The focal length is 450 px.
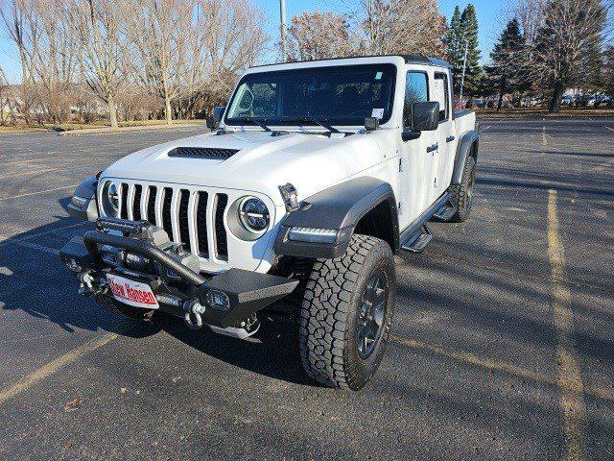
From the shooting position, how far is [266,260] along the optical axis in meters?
2.47

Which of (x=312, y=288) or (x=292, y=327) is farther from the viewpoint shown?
(x=292, y=327)

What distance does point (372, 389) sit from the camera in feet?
9.25

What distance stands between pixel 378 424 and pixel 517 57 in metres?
44.2

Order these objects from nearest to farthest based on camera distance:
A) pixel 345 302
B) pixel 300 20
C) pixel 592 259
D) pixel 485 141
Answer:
pixel 345 302 < pixel 592 259 < pixel 485 141 < pixel 300 20

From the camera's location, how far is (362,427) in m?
2.49

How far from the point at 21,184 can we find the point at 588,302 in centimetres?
1079

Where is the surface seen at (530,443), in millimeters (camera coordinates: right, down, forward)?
(1157, 1103, 2342)

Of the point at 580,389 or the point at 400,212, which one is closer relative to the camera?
the point at 580,389

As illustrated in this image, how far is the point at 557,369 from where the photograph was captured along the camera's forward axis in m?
2.94

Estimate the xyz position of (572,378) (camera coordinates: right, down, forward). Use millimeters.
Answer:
(1671, 934, 2844)

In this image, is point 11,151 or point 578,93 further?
point 578,93

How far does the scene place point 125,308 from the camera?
3.23 meters

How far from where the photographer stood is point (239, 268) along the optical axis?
2527 mm

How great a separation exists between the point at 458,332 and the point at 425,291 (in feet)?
2.39

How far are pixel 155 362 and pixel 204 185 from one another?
141 cm

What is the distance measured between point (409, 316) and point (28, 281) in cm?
373

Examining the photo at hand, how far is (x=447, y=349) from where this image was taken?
321 cm

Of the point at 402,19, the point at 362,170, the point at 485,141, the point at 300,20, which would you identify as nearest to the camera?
the point at 362,170

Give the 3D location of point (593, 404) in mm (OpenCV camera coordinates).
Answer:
(1653, 1005, 2605)

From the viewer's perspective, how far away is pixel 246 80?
14.4 feet

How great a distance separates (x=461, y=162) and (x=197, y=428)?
14.2 feet

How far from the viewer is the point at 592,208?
22.8 feet
